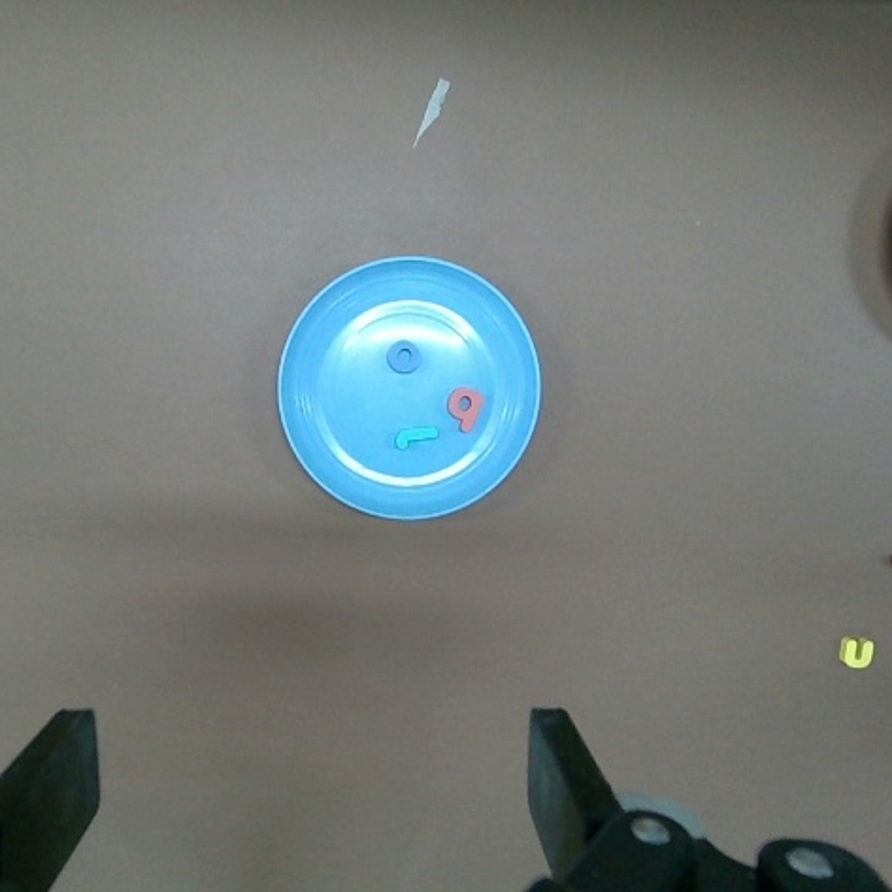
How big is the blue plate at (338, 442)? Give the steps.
Actual size: about 19.9 cm
Opposite edges: (410, 257), (410, 519)
Apparent size = 519 - 257 = 262 px
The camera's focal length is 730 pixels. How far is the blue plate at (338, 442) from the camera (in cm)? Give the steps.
Depth = focal length * actual size / apparent size = 730 * 19.9 / 262 = 55.4 cm
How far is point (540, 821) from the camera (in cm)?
13.9
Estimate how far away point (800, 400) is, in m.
0.585
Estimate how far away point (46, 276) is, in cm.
55.8
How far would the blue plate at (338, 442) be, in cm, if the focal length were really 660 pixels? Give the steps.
Depth = focal length * actual size / apparent size = 660 * 19.9 / 262 = 50.1 cm
